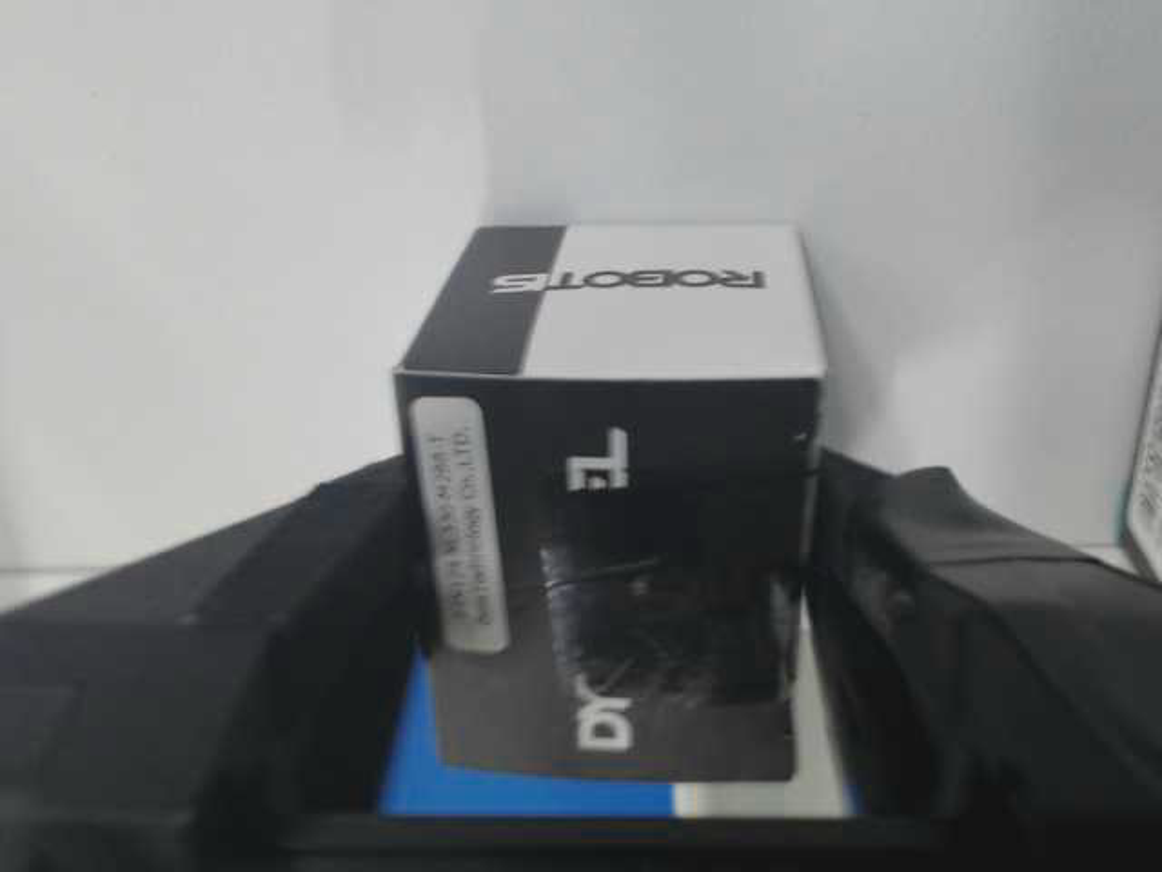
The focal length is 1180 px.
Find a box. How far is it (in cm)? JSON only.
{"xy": [610, 386], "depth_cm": 12.4}
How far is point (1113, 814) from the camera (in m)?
0.078
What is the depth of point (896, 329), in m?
0.179
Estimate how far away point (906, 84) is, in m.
0.162
